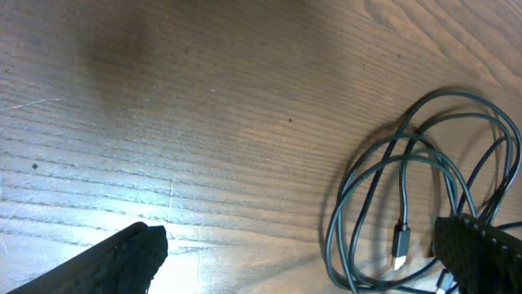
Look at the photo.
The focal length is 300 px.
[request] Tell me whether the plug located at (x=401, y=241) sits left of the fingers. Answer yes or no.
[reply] no
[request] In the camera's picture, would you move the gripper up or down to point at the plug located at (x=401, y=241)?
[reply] down
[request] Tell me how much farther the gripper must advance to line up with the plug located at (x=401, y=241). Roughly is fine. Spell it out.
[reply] thirteen centimetres
